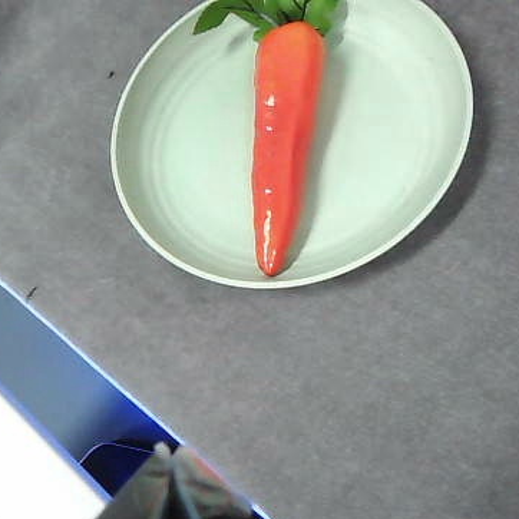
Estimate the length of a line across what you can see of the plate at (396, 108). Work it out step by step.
True span ≈ 19.5 cm
Edges: (110, 152), (467, 138)
Span in the image = √((467 - 110)² + (152 - 138)²) = 357 px
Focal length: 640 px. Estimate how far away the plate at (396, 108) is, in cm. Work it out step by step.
Depth = focal length × true span / span in the image = 640 × 19.5 / 357 = 35.0 cm
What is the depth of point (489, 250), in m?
0.332
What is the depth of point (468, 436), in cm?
31.1
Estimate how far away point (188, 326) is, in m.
0.369
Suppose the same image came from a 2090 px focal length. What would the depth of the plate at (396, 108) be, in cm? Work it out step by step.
Depth = focal length × true span / span in the image = 2090 × 19.5 / 357 = 114.2 cm
